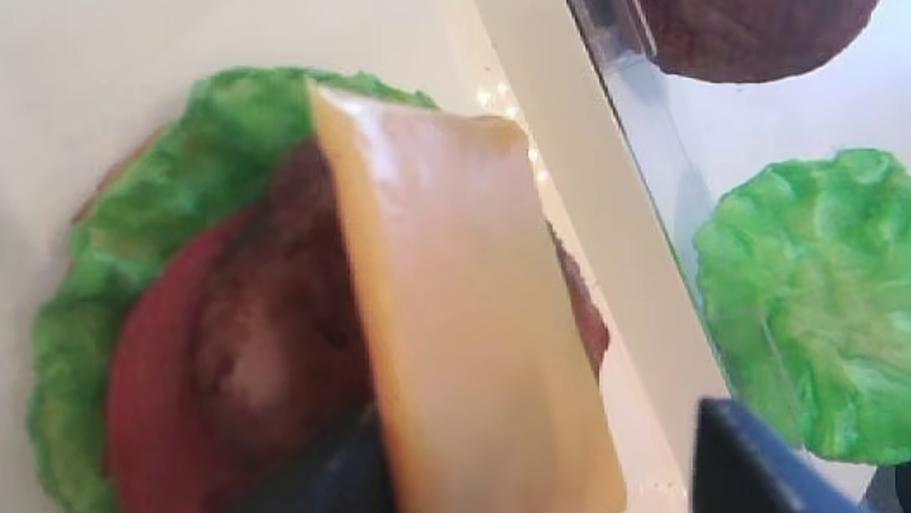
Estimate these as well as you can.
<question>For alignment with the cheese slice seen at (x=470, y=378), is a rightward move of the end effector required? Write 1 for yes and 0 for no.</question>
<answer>0</answer>
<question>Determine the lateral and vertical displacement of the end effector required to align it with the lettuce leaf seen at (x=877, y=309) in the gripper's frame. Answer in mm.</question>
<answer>Move 111mm right and 55mm down.</answer>
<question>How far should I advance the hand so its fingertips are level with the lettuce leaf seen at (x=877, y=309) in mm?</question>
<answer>The lettuce leaf seen at (x=877, y=309) is 148mm ahead.</answer>
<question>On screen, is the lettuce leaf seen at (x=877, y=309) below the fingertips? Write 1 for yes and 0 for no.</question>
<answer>0.</answer>
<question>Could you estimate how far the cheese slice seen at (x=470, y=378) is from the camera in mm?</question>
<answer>About 119mm from the camera.</answer>
